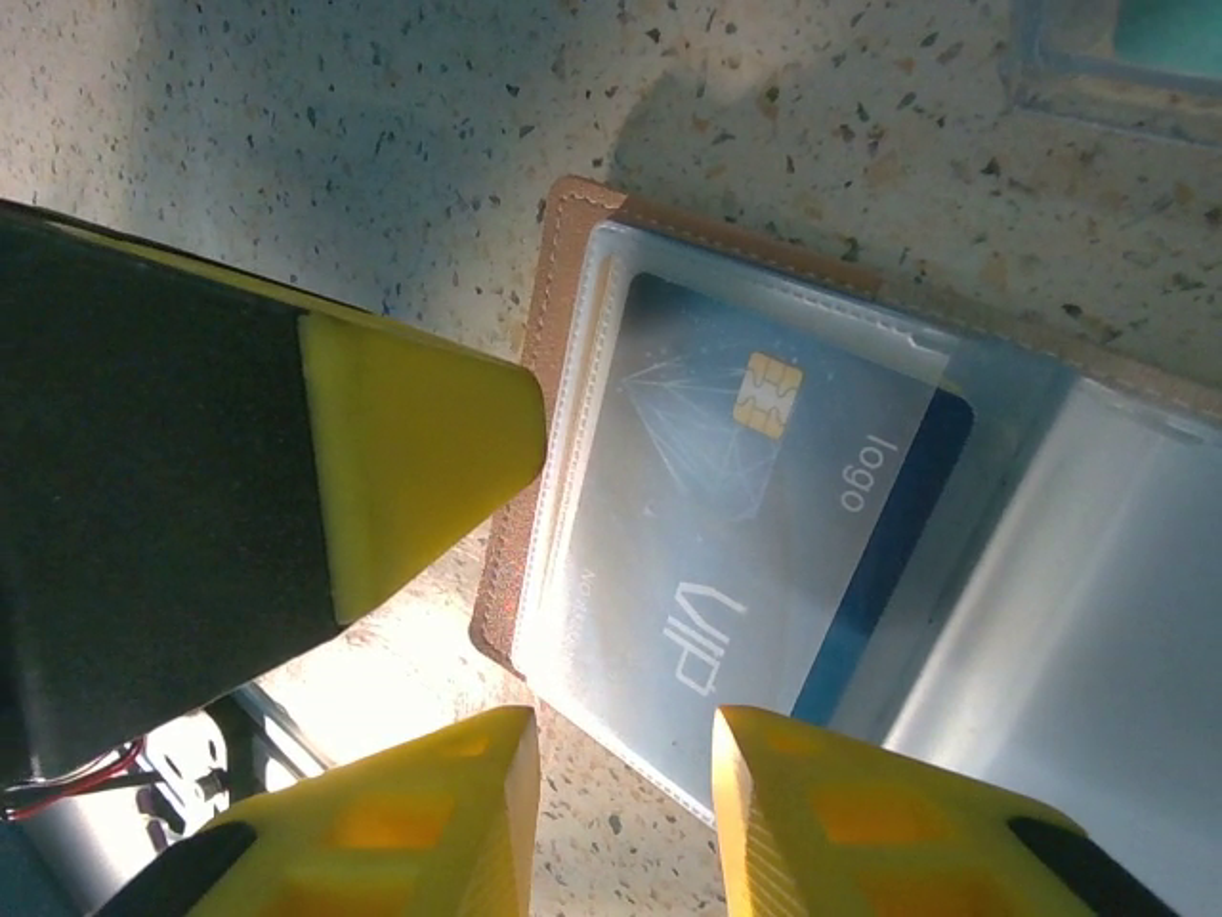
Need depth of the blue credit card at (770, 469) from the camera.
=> Along the camera's viewing axis, the blue credit card at (770, 469) is 11.0 cm out.
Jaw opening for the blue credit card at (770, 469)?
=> The width of the blue credit card at (770, 469) is 5.3 cm.
